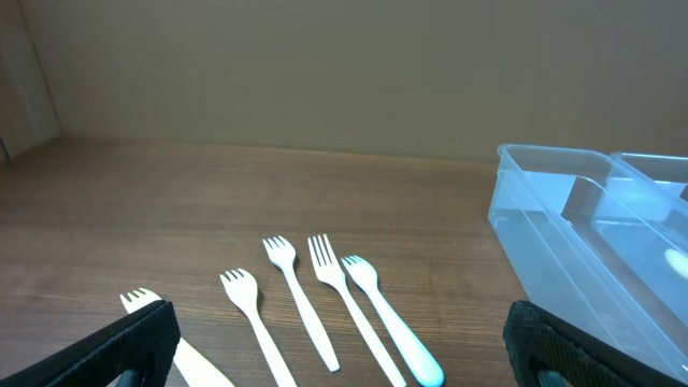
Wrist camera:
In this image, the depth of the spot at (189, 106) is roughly 23.8 inches.
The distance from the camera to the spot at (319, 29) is 21.0 inches.
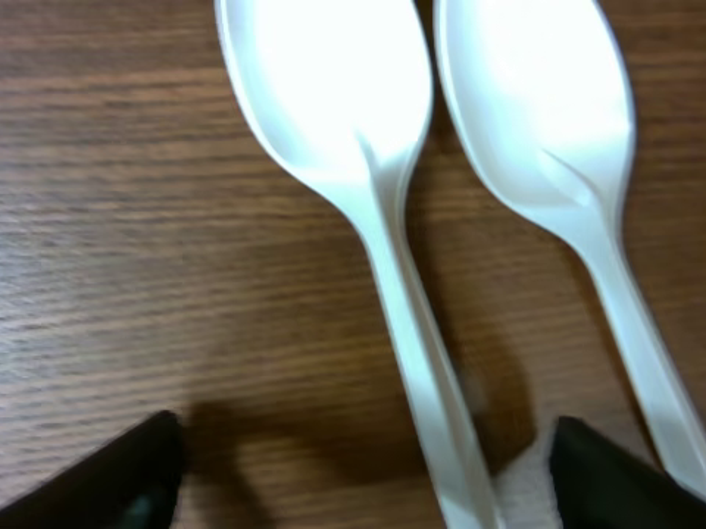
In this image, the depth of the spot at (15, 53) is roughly 3.9 inches.
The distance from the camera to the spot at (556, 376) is 4.1 inches.
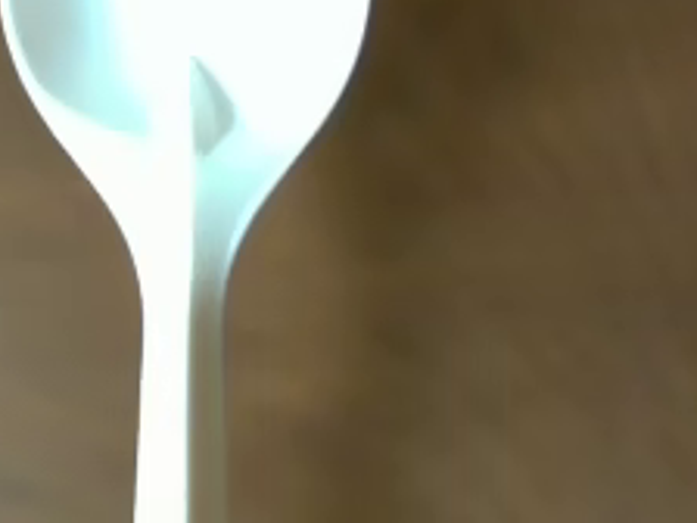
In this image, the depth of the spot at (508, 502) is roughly 4.9 inches.
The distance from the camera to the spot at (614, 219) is 5.2 inches.
